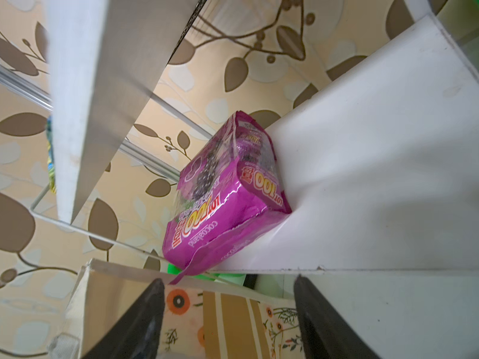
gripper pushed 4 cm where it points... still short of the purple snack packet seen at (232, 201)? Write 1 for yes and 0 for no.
1
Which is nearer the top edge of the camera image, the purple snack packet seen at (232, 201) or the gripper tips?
the purple snack packet seen at (232, 201)
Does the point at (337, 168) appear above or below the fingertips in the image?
above
